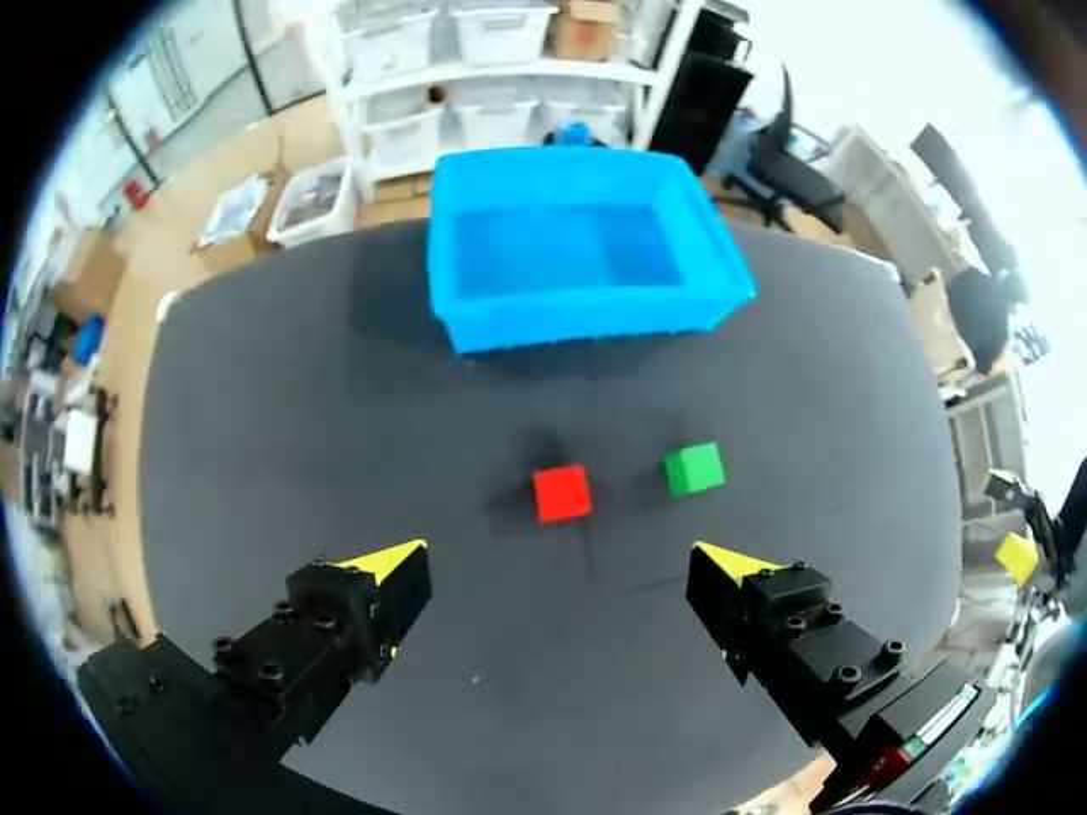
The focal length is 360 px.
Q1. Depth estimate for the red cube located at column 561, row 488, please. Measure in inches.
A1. Somewhere near 8.5in.

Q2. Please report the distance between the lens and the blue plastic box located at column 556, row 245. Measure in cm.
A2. I'd say 29.7cm.

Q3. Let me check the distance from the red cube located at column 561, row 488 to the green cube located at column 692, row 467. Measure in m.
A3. Estimated: 0.091m.

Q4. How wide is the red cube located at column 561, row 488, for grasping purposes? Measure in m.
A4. The red cube located at column 561, row 488: about 0.032m.

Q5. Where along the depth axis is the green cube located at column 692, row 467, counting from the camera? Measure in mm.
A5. Its depth is about 232mm.

